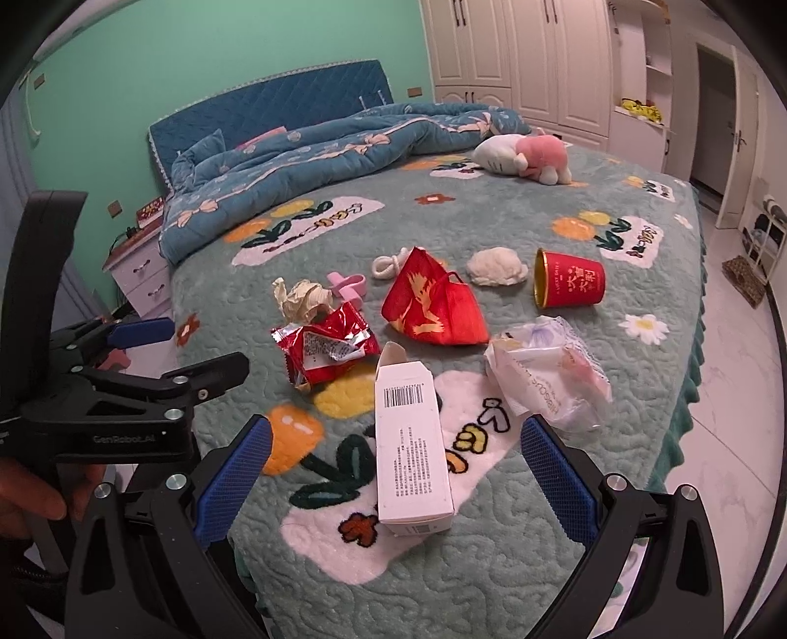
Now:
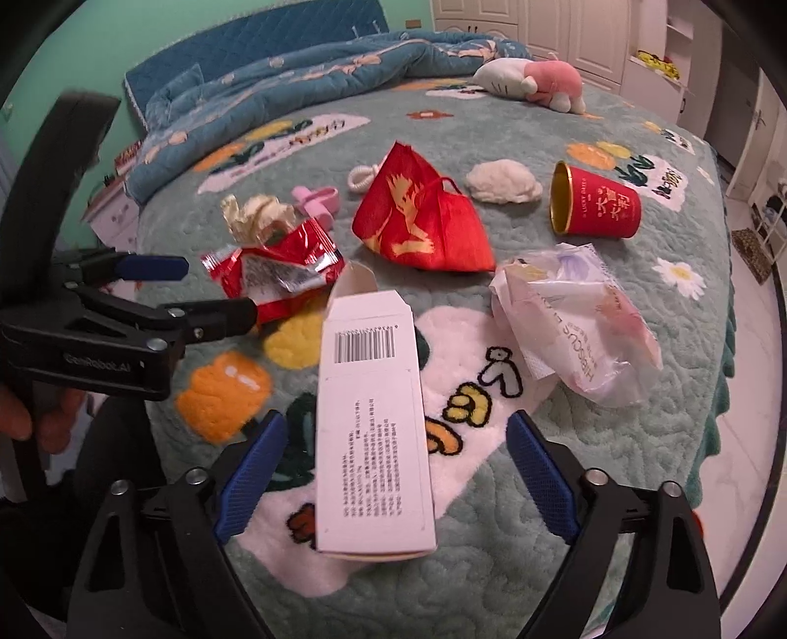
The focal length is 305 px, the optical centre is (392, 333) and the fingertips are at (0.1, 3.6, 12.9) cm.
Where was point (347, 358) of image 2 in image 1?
[392, 404]
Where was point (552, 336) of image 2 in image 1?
[524, 387]
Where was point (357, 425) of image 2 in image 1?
[402, 442]
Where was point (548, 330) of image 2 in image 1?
[521, 383]
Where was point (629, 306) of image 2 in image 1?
[582, 360]
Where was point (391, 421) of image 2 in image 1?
[423, 439]
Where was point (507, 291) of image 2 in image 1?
[494, 358]
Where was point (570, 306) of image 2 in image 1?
[538, 365]
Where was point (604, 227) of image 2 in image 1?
[574, 299]
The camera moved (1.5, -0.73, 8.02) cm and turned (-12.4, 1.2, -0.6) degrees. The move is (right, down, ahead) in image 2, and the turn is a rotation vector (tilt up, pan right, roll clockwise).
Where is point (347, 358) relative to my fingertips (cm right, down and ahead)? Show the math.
In image 1: (392, 404)
Lens distortion: small
With the camera's turn undone = (392, 404) rotated by (12.4, -1.2, 0.6) degrees = (385, 337)
Parallax in x = 385 - 347 = 38 px
Pixels from centre = 385 - 392 = -7 px
Depth = (focal length × move right - pixels from centre × move ahead) / parallax = (305 × 1.5 - (-7) × 8.02) / 38 = (457.5 - (-56.14)) / 38 = 513.64 / 38 = 13.5 cm
Right of the camera = (x - centre x) × depth / focal length = (347 - 392) × 13.5 / 305 = -2.0 cm
Down from the camera = (y - centre y) × depth / focal length = (358 - 333) × 13.5 / 305 = 1.1 cm
Offset = (right, down, depth) - fingertips = (-2.0, 1.1, 13.5) - (0.1, 3.6, 12.9) = (-2.1, -2.5, 0.6) cm
Is that point where the fingertips would close? no
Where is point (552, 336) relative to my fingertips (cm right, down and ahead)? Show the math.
In image 1: (524, 387)
Lens distortion: large, but it has little effect on this depth
With the camera's turn undone = (524, 387) rotated by (12.4, -1.2, 0.6) degrees = (514, 322)
Parallax in x = 514 - 552 = -38 px
Pixels from centre = 514 - 392 = 122 px
Depth = (focal length × move right - pixels from centre × move ahead) / parallax = (305 × 1.5 - 122 × 8.02) / (-38) = (457.5 - 978.44) / (-38) = -520.94 / (-38) = 13.7 cm
Right of the camera ≈ 8.0 cm
Down from the camera ≈ 0.2 cm
Offset = (right, down, depth) - fingertips = (8.0, 0.2, 13.7) - (0.1, 3.6, 12.9) = (7.9, -3.4, 0.8) cm
Is that point where the fingertips would close? no
